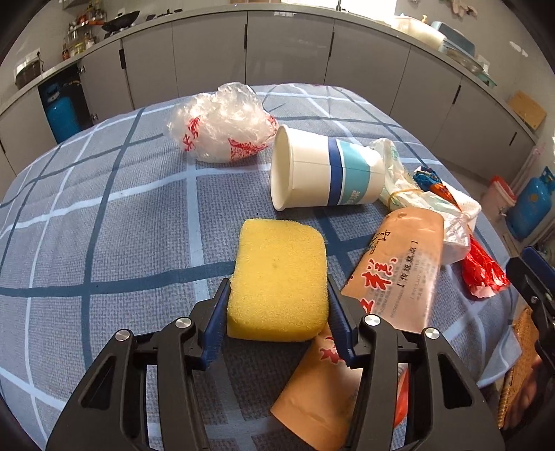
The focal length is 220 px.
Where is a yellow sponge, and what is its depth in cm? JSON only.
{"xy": [278, 298], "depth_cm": 10.1}
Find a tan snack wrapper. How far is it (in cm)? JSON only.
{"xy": [394, 278], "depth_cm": 11.2}
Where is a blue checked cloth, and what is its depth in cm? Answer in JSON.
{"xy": [120, 230], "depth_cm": 15.3}
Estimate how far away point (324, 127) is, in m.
0.273
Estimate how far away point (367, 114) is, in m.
0.334
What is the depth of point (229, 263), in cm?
14.3
